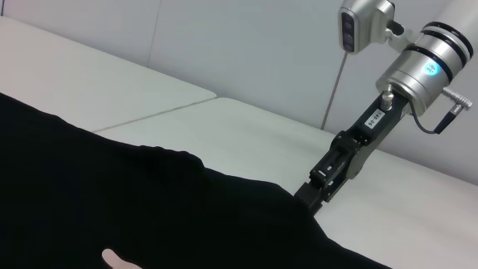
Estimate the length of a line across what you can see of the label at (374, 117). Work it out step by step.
True size ≈ 2.3 cm
Edge pixels: (367, 126), (381, 111)
Apparent size = sqrt((381 - 367)^2 + (126 - 111)^2) = 21 px
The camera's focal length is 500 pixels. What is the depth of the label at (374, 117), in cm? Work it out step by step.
Distance = focal length * true size / apparent size = 500 * 2.3 / 21 = 54.8 cm
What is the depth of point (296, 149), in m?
0.751
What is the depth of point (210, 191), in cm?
51.1
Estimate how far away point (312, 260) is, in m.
0.438
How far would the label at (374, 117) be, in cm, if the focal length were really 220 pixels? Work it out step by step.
Distance = focal length * true size / apparent size = 220 * 2.3 / 21 = 24.1 cm
